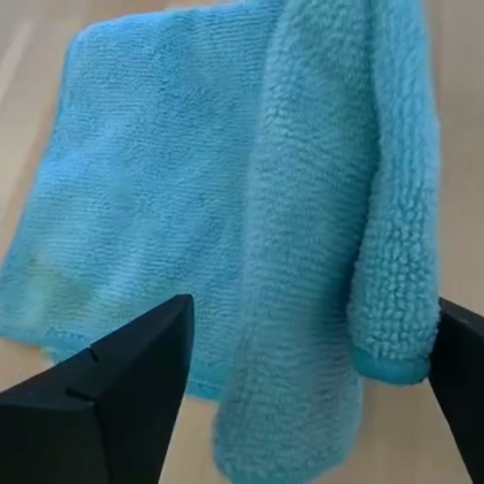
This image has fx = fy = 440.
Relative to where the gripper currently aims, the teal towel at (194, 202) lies 3.9 cm to the left and 1.2 cm up.
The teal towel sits 17.6 cm from the camera.
